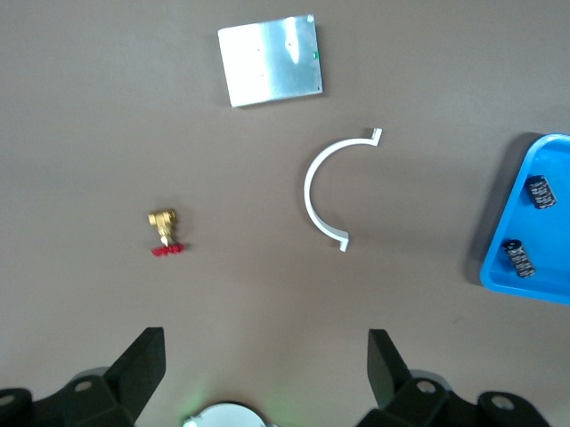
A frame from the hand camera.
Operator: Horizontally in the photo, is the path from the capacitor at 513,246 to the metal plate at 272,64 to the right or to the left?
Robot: left
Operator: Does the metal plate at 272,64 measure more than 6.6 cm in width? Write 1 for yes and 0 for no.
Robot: 1
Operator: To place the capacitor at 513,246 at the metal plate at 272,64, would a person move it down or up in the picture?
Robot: up
